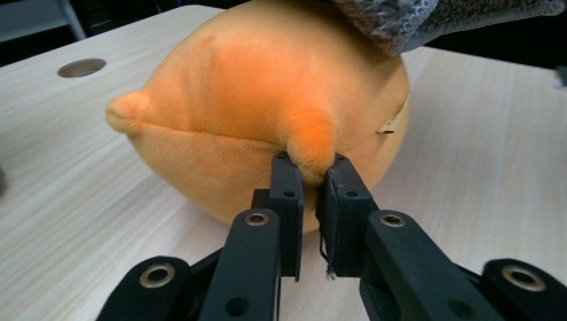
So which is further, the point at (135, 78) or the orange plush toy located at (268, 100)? It would be the point at (135, 78).
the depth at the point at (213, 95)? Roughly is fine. Depth: 12 centimetres.
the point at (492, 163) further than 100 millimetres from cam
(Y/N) Y.
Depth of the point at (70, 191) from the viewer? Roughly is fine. About 19 centimetres from the camera.
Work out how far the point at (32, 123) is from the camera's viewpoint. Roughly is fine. 25 centimetres or so.
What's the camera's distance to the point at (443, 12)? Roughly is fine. About 13 centimetres from the camera.
